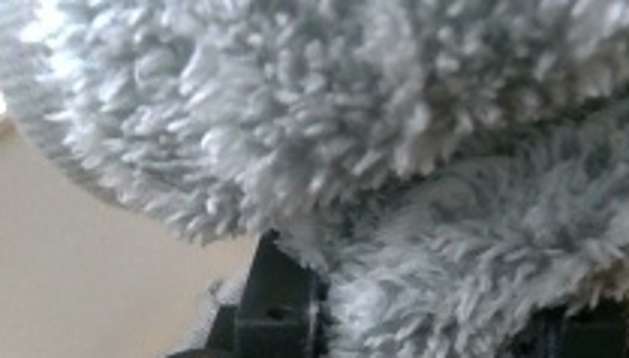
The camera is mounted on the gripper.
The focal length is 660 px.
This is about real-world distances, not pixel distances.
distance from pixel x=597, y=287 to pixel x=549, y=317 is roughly 0.006 metres
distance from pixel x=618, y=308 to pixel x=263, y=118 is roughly 0.045 metres
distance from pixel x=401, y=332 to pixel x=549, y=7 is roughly 0.037 metres
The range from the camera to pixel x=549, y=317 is 0.072 metres.
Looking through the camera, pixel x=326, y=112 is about 0.061 metres away.
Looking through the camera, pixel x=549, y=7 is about 0.054 metres away.
